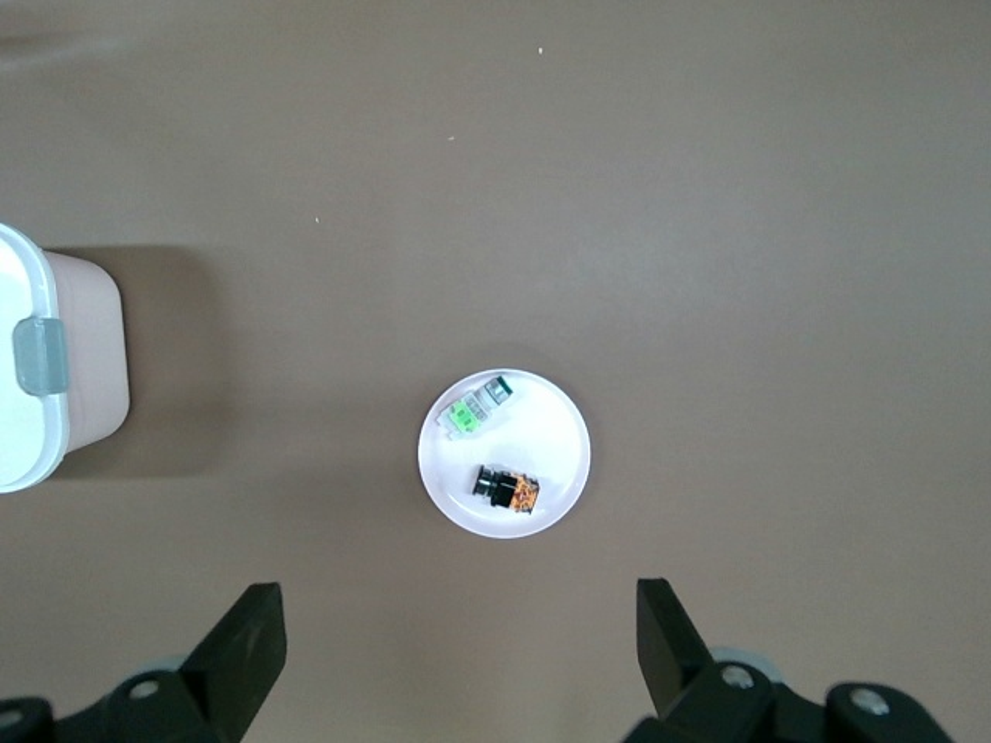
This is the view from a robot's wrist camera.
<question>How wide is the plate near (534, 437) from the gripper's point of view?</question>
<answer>7.3 inches</answer>
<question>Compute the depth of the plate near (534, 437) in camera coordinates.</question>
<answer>25.8 inches</answer>
